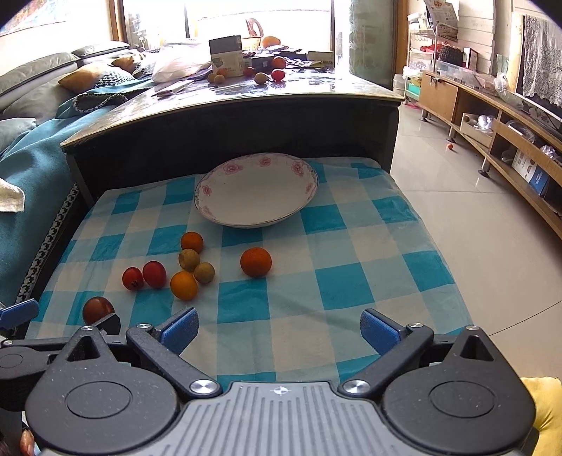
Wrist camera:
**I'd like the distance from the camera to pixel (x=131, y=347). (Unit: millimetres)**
75 mm.

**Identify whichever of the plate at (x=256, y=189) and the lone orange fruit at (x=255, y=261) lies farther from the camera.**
The plate.

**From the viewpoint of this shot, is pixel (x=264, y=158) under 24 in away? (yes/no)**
Yes.

